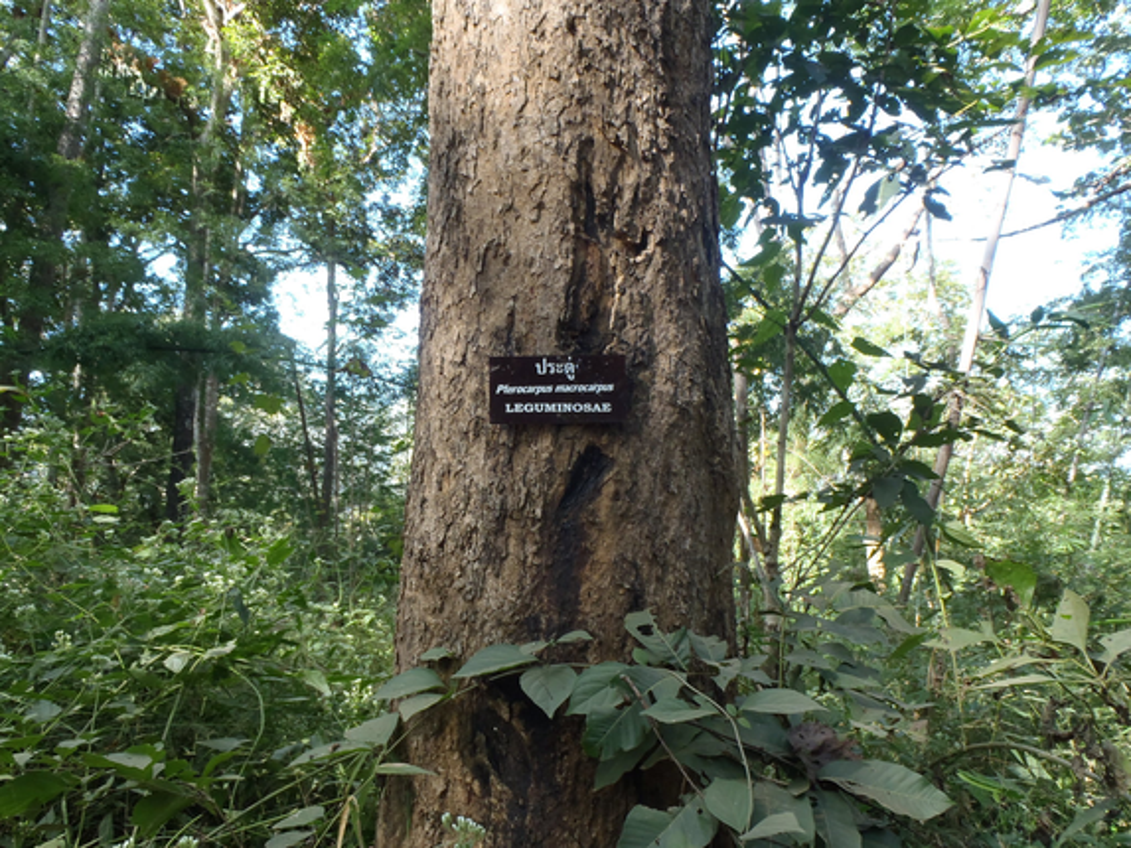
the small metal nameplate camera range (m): 1.122
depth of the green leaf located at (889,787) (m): 0.901
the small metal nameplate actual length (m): 0.195
